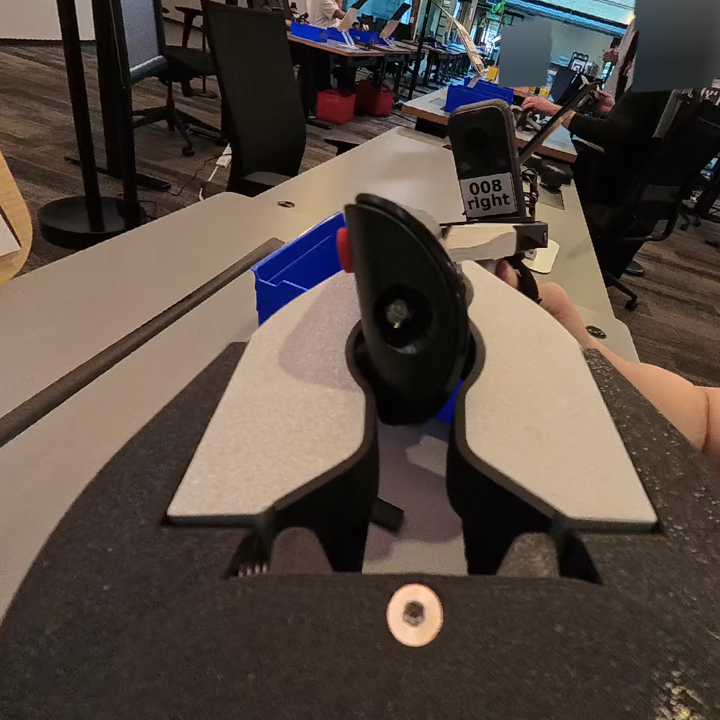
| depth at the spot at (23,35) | 4328 mm. |
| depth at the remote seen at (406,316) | 83 mm. |
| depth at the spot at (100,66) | 2128 mm. |
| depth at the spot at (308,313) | 105 mm. |
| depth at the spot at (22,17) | 4229 mm. |
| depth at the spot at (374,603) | 55 mm. |
